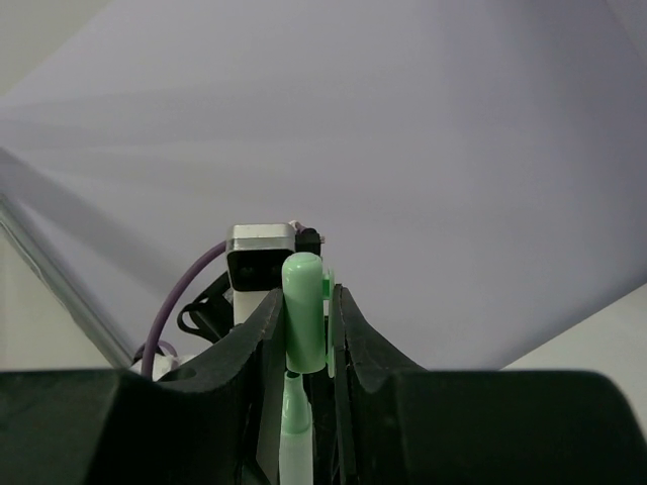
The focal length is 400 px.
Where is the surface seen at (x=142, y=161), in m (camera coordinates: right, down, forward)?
(-0.337, -0.154, 0.729)

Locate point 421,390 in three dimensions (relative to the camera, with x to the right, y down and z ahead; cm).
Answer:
(0.8, 1.2, 3.2)

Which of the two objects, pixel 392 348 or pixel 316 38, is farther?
pixel 316 38

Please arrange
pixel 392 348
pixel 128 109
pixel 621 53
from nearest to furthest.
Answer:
1. pixel 392 348
2. pixel 621 53
3. pixel 128 109

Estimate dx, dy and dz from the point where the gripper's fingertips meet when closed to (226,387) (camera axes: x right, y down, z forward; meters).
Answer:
(-0.010, 0.003, -0.087)

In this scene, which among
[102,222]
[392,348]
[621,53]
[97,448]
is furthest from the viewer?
[102,222]

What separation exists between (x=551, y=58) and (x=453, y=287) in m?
0.406

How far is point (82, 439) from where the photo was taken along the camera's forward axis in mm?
30

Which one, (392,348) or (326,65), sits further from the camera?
(326,65)

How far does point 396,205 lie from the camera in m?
0.698

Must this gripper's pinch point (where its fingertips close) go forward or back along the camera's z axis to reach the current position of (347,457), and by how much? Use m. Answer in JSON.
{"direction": "back", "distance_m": 0.087}

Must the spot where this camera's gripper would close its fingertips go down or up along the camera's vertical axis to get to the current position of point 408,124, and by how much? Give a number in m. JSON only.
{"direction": "up", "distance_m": 0.221}

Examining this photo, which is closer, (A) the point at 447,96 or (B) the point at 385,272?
(A) the point at 447,96

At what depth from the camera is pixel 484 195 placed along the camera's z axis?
68.1 cm

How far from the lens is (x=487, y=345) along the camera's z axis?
73.5cm

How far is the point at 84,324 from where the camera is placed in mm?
808

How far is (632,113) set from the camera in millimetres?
634

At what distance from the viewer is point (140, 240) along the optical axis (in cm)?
76.0

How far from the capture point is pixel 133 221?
75.3cm

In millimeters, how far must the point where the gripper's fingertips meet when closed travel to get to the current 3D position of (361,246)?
574

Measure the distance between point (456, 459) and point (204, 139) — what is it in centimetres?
74.6

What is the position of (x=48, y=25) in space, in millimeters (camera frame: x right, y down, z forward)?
(-490, -388, 698)

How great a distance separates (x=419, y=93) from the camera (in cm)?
65.8

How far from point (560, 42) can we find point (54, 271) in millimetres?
1004

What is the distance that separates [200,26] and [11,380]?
0.767 m

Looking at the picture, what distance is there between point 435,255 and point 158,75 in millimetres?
582

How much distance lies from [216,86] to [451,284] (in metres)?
0.540
